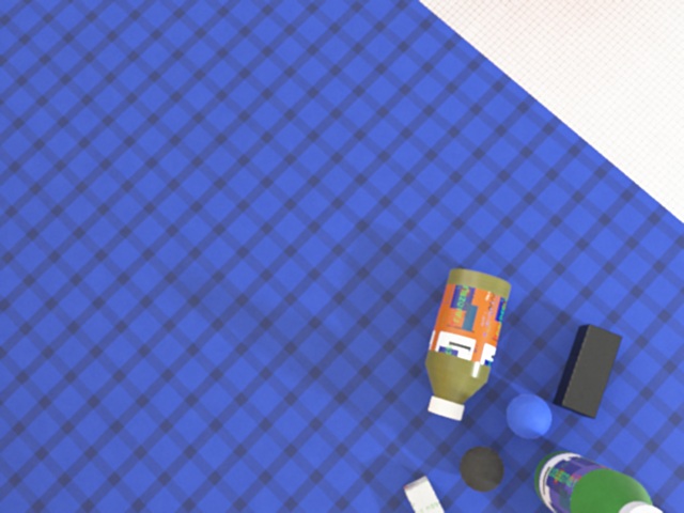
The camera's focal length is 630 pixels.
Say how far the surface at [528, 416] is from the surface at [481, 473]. about 7 cm
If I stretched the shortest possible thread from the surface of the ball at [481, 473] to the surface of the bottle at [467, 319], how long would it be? about 3 cm
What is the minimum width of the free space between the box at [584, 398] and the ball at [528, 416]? about 1 cm
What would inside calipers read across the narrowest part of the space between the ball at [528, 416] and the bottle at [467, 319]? about 3 cm
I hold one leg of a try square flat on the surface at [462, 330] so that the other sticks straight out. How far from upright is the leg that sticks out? about 15 deg
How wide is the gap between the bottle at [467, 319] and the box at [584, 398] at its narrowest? about 7 cm
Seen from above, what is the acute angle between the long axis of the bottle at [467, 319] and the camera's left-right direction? about 73 deg
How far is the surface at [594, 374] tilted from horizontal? about 0 deg
